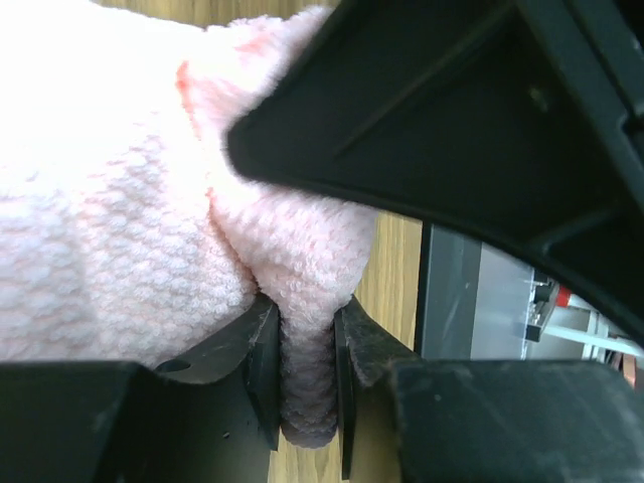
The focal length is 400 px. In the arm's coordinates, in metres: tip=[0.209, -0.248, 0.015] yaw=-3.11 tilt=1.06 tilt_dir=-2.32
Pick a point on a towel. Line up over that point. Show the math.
Towel: pixel (137, 242)
Going straight down, the gripper lands at: (288, 284)
Error right in the image ≈ -0.060 m
Error up in the image ≈ 0.028 m
Image right, in the arm's axes = (cos(yaw), sin(yaw)) = (cos(-3.11), sin(-3.11)) = (-1.000, -0.032)
Image up, in the arm's axes = (-sin(yaw), cos(yaw)) = (0.032, -1.000)
Move = error right * image right + error up * image up = -0.060 * (-1.000, -0.032) + 0.028 * (0.032, -1.000) = (0.061, -0.026) m
New position = tip + move = (0.209, -0.248) + (0.061, -0.026) = (0.270, -0.274) m
Length of the move = sqrt(0.061^2 + (-0.026)^2) = 0.066 m
Lined up before the move (within 0.02 m)? 0.066 >= 0.02, so no
